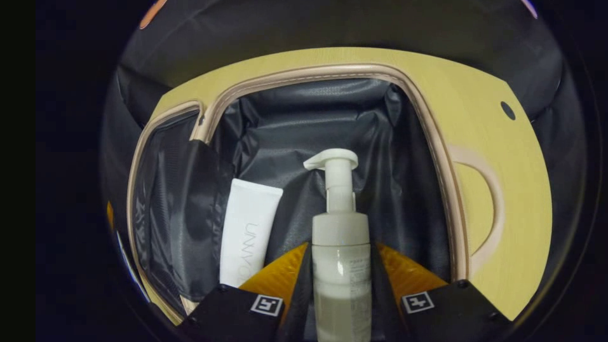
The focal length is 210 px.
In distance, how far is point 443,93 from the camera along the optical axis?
0.278 m

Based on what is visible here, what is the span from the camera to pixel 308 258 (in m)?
0.126

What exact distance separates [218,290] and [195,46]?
493 mm

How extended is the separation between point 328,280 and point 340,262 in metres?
0.016

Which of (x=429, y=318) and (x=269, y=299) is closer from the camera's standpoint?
(x=429, y=318)

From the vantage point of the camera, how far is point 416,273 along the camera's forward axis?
0.280 feet

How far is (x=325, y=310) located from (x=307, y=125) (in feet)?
0.778

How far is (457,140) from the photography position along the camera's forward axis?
0.787 ft

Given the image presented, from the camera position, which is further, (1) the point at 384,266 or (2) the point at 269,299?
(1) the point at 384,266

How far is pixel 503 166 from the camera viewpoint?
0.209 metres

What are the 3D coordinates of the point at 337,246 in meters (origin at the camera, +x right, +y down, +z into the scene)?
(0.019, 0.052, 0.120)

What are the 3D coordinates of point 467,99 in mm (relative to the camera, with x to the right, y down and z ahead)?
(283, -151, 268)

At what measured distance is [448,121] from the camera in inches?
10.02

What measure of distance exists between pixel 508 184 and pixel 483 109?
0.162 meters

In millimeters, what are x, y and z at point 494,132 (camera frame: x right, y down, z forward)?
(312, -78, 235)

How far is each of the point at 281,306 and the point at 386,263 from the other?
6.9 cm

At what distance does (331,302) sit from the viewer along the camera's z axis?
109 millimetres

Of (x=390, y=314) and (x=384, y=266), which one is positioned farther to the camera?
(x=384, y=266)

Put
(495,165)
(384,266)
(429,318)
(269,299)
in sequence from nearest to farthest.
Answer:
(429,318) < (269,299) < (384,266) < (495,165)

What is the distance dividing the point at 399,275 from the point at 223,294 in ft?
0.287

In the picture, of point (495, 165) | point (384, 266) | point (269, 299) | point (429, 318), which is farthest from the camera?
point (495, 165)

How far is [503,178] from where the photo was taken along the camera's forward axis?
0.202 meters

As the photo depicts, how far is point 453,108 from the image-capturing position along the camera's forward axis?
0.865 ft
